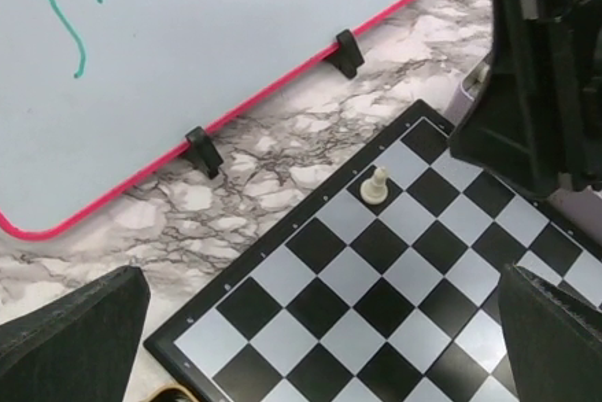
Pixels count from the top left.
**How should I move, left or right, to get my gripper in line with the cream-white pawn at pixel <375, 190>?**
Right

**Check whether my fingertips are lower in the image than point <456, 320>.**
No

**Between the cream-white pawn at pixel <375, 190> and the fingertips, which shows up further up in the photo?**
The cream-white pawn at pixel <375, 190>

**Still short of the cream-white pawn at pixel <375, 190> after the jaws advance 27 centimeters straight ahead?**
No

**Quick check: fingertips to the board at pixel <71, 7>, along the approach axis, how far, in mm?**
238 millimeters

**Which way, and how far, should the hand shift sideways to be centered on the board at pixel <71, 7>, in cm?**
Left: 15.8 centimeters

